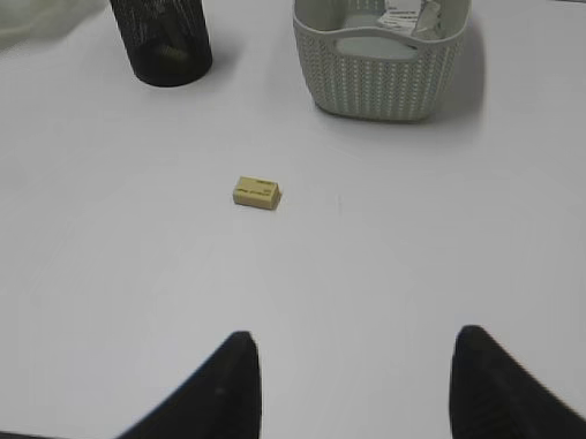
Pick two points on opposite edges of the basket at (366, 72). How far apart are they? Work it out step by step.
Actual span ≈ 12.9 cm
Opposite edges: (300, 60), (455, 60)
Span in pixels = 455 - 300 = 155 px
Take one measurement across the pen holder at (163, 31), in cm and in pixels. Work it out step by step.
Actual span ≈ 7.4 cm
Opposite edges: (124, 47), (206, 30)
Span in pixels = √((206 - 124)² + (47 - 30)²) = 84 px
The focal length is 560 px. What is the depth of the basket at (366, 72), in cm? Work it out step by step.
Depth = focal length × actual span / span in pixels = 560 × 12.9 / 155 = 46.6 cm
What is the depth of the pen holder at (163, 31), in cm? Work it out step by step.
Depth = focal length × actual span / span in pixels = 560 × 7.4 / 84 = 49.3 cm
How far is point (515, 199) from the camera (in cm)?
45.4
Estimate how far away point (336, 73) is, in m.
0.472
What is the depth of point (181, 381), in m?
0.356
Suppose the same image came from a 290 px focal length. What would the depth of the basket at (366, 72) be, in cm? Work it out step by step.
Depth = focal length × actual span / span in pixels = 290 × 12.9 / 155 = 24.1 cm
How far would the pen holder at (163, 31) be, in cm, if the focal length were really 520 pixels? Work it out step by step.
Depth = focal length × actual span / span in pixels = 520 × 7.4 / 84 = 45.8 cm
